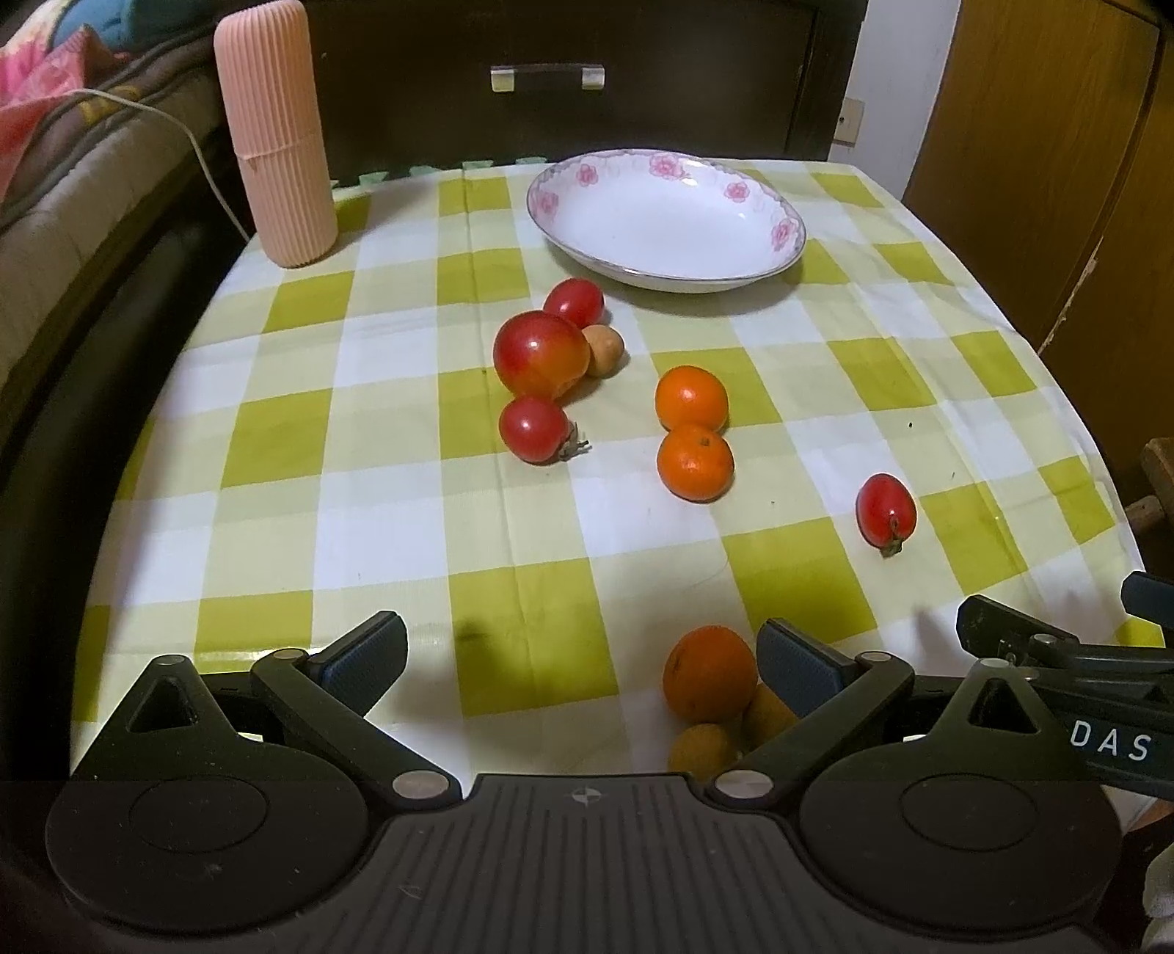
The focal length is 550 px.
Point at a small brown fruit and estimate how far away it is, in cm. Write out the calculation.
Location: (603, 351)
Edge pixels: (602, 324), (608, 376)
Size in the image = √((608 - 602)² + (376 - 324)²) = 52 px
True size ≈ 2.6 cm
Depth = focal length · true size / size in the image = 550 · 2.6 / 52 = 27.5 cm
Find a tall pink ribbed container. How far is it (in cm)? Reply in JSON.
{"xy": [274, 133], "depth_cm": 23.1}
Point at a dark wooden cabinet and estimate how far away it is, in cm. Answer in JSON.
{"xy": [549, 81], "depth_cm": 34.2}
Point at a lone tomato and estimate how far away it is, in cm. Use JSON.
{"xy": [886, 511], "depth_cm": 21.2}
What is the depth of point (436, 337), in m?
0.282
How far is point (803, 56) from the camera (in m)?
0.338
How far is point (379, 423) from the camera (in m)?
0.247
